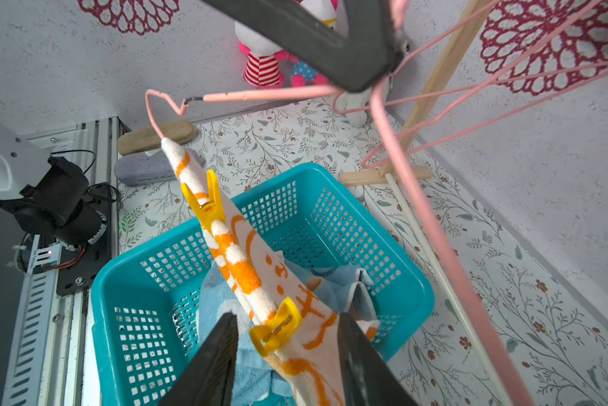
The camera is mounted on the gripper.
Of the teal basket at (304,211) and the light blue towel at (340,283), the one the claw is nearest to is the light blue towel.
